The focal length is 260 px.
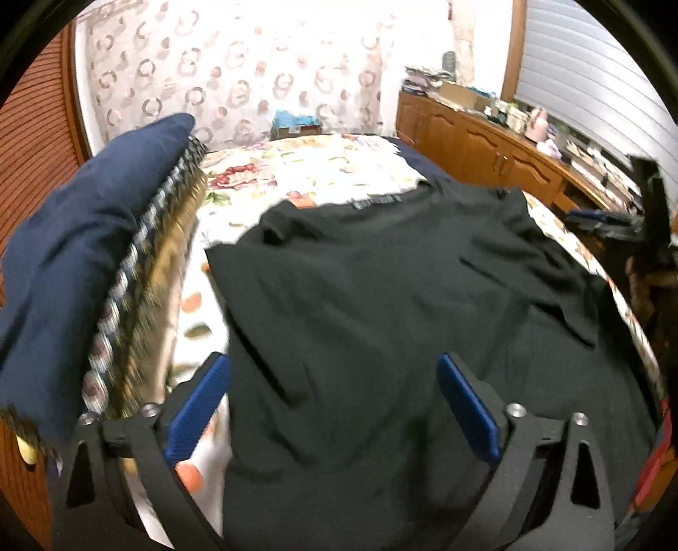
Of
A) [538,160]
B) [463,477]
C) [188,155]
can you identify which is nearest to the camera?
[463,477]

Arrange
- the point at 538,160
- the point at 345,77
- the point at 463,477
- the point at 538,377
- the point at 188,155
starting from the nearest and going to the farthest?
1. the point at 463,477
2. the point at 538,377
3. the point at 188,155
4. the point at 538,160
5. the point at 345,77

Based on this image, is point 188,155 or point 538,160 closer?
point 188,155

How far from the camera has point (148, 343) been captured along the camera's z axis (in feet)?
0.40

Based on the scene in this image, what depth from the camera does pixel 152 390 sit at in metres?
0.12

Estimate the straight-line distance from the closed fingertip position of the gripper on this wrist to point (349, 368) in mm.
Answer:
31

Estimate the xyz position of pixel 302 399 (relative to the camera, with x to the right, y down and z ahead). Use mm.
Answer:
(-17, 65, 140)

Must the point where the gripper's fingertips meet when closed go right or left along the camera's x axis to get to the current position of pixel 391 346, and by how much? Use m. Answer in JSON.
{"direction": "right", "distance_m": 0.039}

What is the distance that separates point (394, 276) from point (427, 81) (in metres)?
2.09

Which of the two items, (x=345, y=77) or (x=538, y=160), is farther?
(x=345, y=77)

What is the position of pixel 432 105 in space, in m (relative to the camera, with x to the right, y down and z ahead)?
(0.730, -1.327, 1.489)

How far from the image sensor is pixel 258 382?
0.15 metres

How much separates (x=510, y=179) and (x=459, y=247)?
1.39 meters

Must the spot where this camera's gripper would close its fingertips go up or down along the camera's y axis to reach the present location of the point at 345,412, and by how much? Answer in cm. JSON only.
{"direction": "down", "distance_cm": 3.7}

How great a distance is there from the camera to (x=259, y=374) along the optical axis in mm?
151

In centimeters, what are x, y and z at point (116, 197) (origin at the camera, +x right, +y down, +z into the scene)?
(-12.5, -5.1, 10.7)

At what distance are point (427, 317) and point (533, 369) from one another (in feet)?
0.34

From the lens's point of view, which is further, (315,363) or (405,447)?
(315,363)

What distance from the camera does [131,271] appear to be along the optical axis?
12.1 cm

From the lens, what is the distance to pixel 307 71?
1430 millimetres

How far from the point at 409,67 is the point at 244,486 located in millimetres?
2405

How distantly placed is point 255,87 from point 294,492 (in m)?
2.07

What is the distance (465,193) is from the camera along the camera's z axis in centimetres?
31.1

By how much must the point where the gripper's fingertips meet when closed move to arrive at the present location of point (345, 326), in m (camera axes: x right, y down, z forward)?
(0.009, -0.008, 0.044)

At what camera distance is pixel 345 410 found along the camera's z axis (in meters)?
0.14

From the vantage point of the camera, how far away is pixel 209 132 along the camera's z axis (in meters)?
1.53

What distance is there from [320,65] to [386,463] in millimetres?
2145
